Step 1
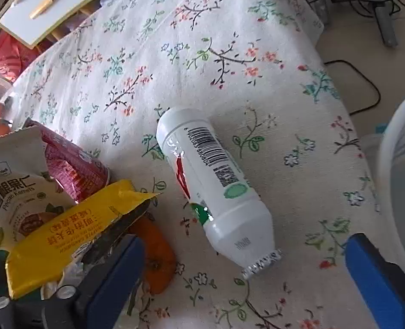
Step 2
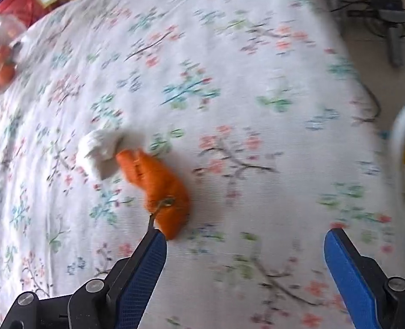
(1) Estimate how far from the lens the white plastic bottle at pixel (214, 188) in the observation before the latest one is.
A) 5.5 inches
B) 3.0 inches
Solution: A) 5.5 inches
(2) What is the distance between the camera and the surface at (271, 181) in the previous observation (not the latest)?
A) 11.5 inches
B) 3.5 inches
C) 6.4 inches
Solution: C) 6.4 inches
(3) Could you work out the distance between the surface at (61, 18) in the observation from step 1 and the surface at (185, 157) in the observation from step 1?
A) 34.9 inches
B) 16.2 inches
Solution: A) 34.9 inches
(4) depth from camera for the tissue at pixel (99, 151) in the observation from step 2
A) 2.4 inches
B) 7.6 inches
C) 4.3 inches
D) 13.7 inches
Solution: B) 7.6 inches
